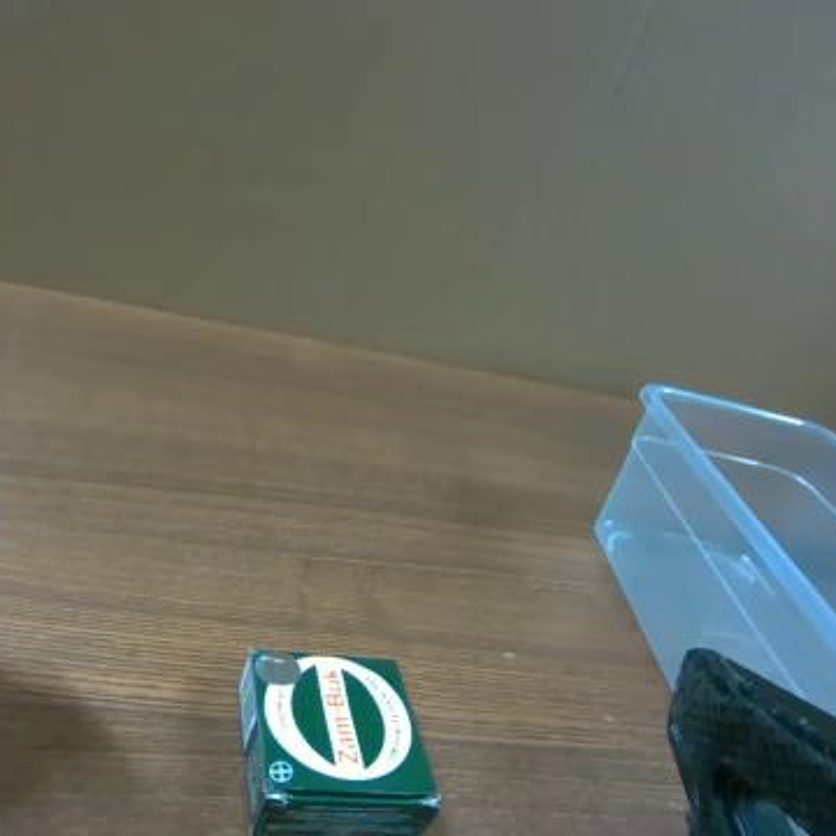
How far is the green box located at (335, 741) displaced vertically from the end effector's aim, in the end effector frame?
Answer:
14.3 centimeters down
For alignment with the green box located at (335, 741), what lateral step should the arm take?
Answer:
0.8 centimeters to the right
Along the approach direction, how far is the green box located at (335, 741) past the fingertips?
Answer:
11.5 centimeters
